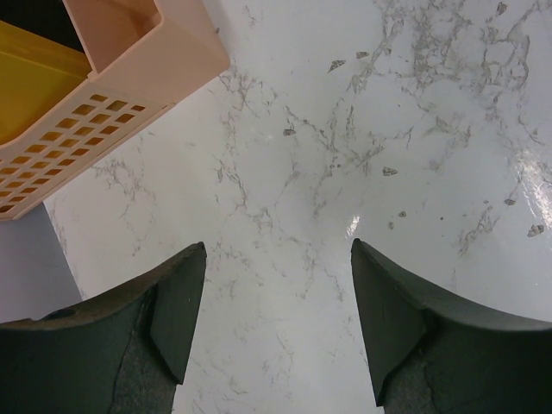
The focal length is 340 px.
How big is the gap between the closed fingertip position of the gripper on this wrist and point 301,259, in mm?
137

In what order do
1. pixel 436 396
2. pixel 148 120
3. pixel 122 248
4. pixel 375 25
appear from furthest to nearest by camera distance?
1. pixel 122 248
2. pixel 148 120
3. pixel 375 25
4. pixel 436 396

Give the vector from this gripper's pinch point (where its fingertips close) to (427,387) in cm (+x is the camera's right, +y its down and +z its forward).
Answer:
(3.4, 2.1, -7.6)

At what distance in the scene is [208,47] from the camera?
0.254m

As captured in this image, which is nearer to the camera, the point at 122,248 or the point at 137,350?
the point at 137,350

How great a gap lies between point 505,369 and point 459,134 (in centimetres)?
22.0

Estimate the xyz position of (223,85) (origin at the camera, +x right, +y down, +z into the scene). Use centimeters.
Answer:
(-5.0, -10.6, 29.2)

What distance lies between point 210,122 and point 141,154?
0.082m

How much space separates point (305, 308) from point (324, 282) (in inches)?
1.14

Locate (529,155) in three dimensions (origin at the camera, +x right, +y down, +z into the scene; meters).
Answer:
(0.166, -0.035, 0.224)

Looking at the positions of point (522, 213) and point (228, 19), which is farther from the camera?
point (228, 19)

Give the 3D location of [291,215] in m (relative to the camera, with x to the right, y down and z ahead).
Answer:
(0.008, 0.006, 0.283)

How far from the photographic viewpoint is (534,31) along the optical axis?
0.217 meters

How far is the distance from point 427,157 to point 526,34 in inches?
3.84

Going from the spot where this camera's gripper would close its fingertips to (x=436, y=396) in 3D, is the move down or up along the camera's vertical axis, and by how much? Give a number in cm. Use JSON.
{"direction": "down", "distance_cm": 2.1}

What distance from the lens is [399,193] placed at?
253mm

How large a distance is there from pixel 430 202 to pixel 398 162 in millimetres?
38

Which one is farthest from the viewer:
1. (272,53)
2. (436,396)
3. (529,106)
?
(272,53)

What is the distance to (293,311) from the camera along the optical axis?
0.952 feet

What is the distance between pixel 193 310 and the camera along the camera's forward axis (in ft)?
0.420

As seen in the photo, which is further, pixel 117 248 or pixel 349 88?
pixel 117 248

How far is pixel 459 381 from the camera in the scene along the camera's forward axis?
6.1 cm

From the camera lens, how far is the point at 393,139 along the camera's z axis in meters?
0.251

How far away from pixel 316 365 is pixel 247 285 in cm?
9.0

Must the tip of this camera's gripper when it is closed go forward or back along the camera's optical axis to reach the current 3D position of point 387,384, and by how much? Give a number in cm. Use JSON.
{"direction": "back", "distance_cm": 5.0}

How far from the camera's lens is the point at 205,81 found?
29.4 cm

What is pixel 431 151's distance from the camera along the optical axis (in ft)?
0.799
